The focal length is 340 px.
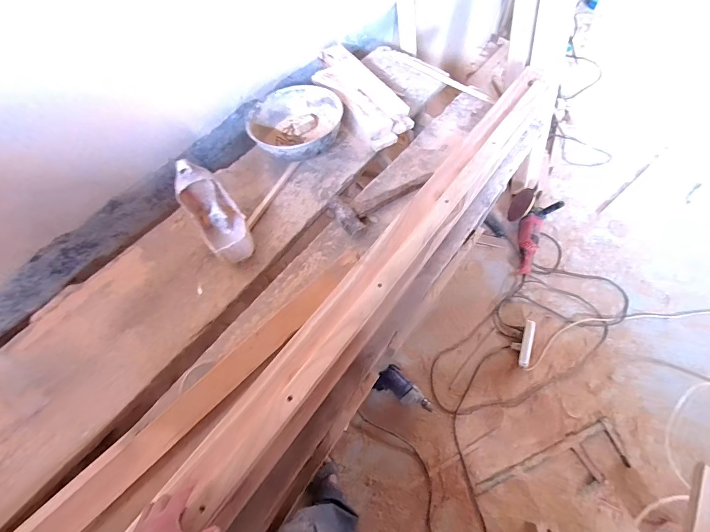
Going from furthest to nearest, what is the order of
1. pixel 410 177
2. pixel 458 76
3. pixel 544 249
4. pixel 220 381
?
1. pixel 458 76
2. pixel 544 249
3. pixel 410 177
4. pixel 220 381

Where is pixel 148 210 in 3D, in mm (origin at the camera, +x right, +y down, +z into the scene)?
(-626, -169, 1042)

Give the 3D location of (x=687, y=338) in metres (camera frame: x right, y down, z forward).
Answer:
(1.468, 0.319, 1.520)

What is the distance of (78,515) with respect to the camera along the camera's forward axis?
0.590 meters

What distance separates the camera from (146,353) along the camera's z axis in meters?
0.754

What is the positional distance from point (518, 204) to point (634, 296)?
2.201 feet

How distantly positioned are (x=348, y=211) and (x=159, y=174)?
580 millimetres

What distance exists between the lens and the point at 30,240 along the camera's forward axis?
945 mm

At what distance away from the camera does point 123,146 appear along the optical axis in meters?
0.937

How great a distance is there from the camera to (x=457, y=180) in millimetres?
867

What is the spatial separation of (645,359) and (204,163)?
6.383ft

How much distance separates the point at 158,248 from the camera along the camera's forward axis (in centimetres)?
89.0

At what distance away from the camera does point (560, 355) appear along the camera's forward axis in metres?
1.482

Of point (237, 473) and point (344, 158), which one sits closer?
point (237, 473)

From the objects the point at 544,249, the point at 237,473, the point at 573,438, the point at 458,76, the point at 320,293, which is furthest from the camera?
the point at 458,76

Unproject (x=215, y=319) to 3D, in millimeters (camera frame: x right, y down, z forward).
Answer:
(-324, 125, 801)

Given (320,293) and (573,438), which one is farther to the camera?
(573,438)

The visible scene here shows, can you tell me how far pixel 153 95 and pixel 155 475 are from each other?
2.922 feet

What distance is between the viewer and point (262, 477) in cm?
60.7

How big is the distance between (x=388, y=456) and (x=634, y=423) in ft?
3.149

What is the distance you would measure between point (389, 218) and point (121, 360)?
2.322 ft

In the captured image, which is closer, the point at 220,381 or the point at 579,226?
the point at 220,381

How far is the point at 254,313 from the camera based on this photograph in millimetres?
802
